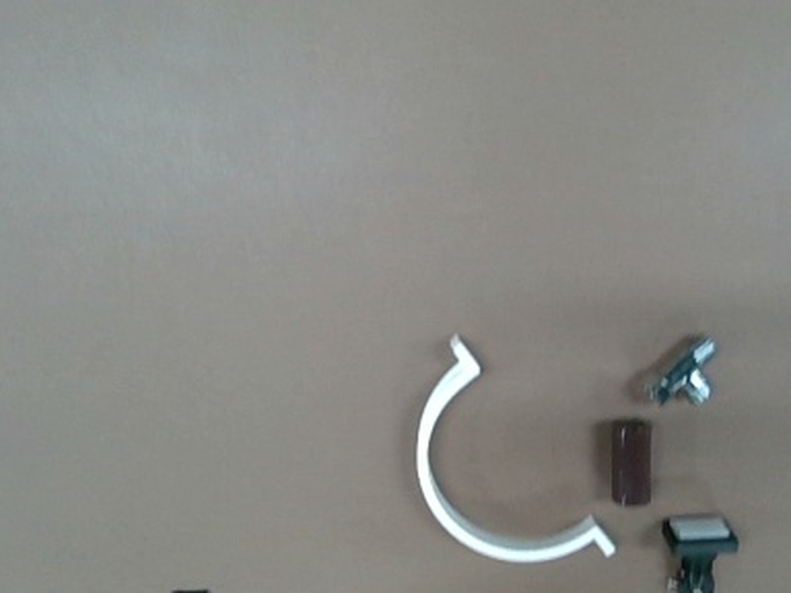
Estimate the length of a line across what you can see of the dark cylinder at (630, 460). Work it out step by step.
True size ~ 6.5 cm
Opposite edges: (630, 419), (630, 505)
Apparent size = 505 - 419 = 86 px
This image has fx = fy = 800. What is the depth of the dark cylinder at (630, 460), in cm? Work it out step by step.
Distance from the camera = focal length * true size / apparent size = 800 * 6.5 / 86 = 60.5 cm
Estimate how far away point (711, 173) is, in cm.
58.0
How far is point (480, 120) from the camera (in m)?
0.56
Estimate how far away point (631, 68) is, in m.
0.56
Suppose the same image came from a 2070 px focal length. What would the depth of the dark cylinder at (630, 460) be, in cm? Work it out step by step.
Distance from the camera = focal length * true size / apparent size = 2070 * 6.5 / 86 = 156.5 cm
